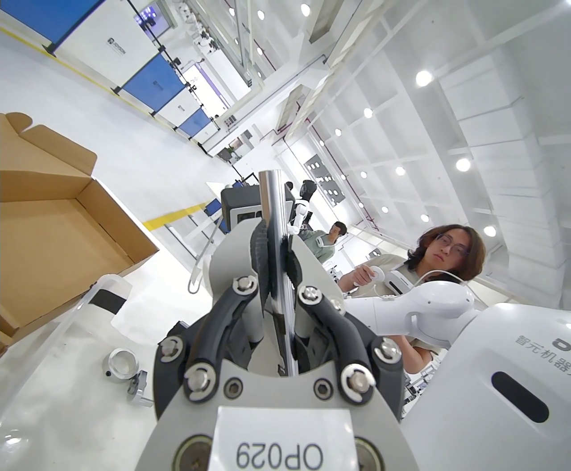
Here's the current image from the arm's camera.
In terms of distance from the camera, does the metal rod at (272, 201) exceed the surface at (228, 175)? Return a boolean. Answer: False
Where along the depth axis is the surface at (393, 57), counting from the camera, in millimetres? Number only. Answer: 3133
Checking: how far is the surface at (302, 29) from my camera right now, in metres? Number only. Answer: 3.883
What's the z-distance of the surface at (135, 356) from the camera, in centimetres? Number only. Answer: 33.2
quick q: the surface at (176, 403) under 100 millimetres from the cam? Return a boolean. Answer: True
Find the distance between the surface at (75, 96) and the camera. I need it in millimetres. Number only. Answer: 2175
